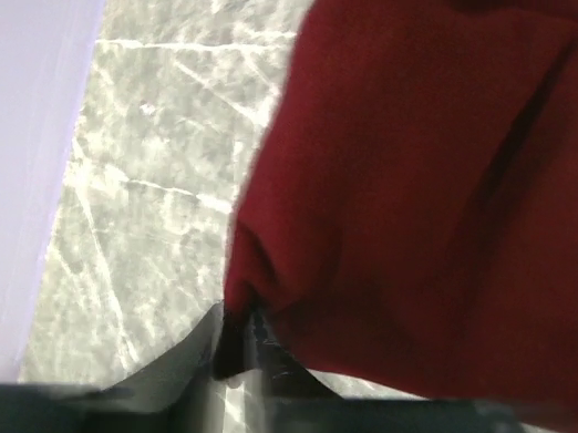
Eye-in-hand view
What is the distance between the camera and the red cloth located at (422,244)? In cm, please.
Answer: 17.3
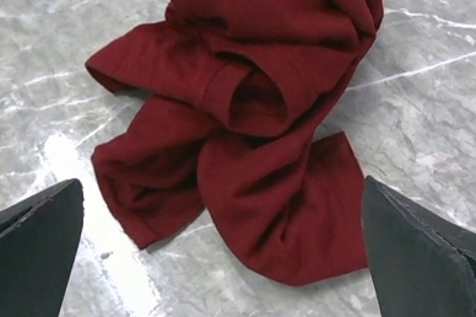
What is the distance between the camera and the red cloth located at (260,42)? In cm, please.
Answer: 29.7
